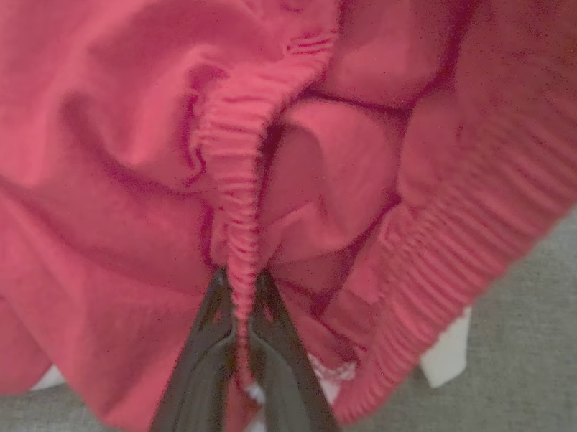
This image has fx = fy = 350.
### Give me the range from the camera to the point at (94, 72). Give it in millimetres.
~74 mm

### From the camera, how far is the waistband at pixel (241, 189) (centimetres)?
~7.8 cm

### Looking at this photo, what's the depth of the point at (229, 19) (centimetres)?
~8.7 cm

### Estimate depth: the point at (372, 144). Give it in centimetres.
~8.2 cm

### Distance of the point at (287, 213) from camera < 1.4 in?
no

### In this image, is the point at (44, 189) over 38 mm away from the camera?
yes

